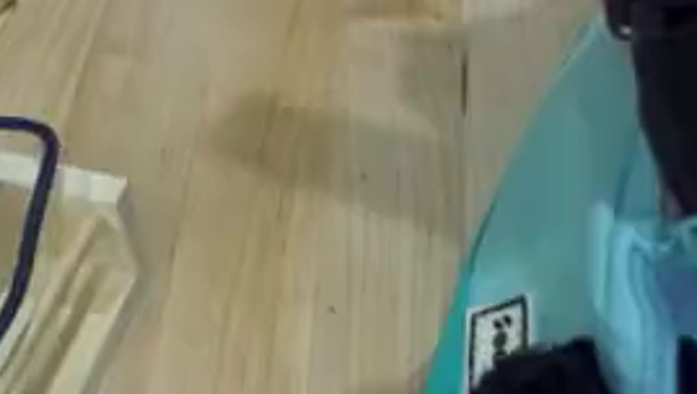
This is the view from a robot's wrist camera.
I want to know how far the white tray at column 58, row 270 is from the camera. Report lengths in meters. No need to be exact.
0.25

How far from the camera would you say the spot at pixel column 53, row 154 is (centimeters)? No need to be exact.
25

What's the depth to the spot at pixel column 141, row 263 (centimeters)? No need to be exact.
30

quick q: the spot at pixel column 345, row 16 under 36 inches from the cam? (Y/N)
Y

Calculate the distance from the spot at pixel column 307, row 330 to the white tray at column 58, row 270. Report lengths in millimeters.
73

